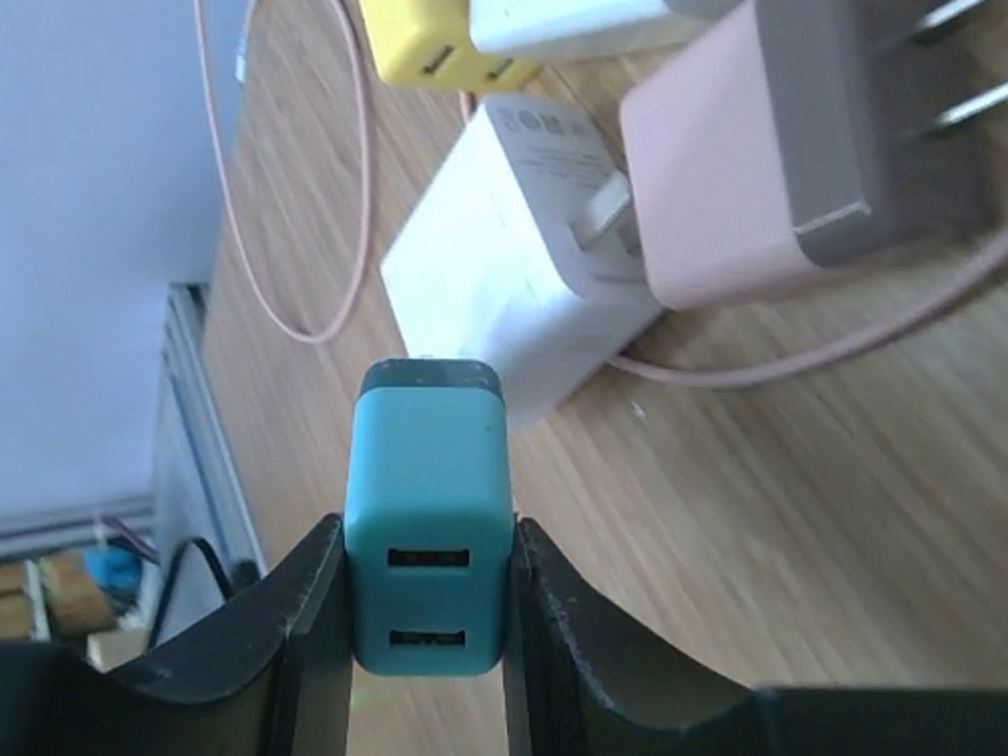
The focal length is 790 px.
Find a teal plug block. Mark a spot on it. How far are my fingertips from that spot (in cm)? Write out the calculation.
Where the fingertips would meet: pixel (433, 529), depth ~ 14.9 cm
Teal plug block: pixel (427, 496), depth ~ 11.8 cm
Forward = object depth - fingertip depth = 11.8 - 14.9 = -3.1 cm
Right of the fingertips ~ 0.0 cm
Down from the fingertips ~ -0.9 cm
Distance = sqrt(forward**2 + right**2 + down**2) = sqrt((-3.1)**2 + 0.0**2 + (-0.9)**2) = 3.2 cm
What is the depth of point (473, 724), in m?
0.258
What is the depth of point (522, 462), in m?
0.212
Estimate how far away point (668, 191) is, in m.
0.120
